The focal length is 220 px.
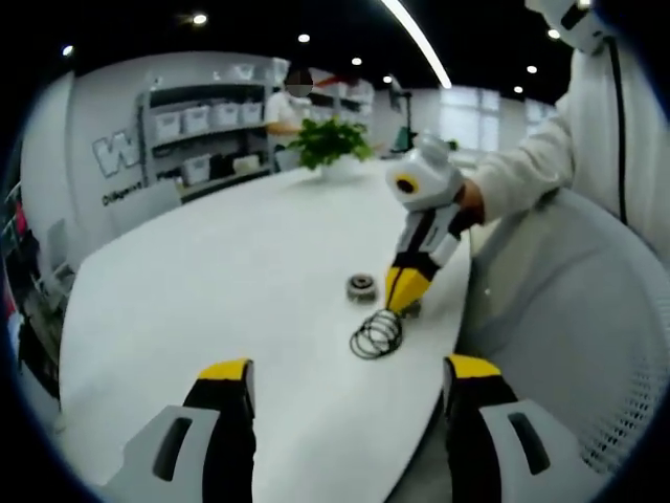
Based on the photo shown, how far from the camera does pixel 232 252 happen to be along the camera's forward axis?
430 mm

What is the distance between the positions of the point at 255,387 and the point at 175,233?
2.114 feet

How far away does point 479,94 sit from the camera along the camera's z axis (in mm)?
3090

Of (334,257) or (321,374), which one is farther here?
(334,257)

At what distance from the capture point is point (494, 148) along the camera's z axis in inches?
133.89

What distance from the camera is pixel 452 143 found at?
3.171 meters

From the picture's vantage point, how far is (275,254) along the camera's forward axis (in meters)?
0.409

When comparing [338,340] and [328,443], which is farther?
[338,340]

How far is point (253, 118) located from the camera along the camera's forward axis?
1932mm

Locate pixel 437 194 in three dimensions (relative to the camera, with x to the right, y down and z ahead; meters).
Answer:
(0.101, -0.066, 0.216)

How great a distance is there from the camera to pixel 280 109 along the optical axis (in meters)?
1.443

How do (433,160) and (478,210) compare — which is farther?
(478,210)

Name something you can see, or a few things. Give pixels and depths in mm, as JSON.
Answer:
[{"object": "metal wheel", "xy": [361, 286], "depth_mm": 280}]

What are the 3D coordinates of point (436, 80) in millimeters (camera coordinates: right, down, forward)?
(2066, -3902, 3449)

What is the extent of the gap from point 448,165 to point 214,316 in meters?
0.352

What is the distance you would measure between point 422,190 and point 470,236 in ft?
0.973

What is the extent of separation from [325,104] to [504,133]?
11.814 feet

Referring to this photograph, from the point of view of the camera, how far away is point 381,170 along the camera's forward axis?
1.266m
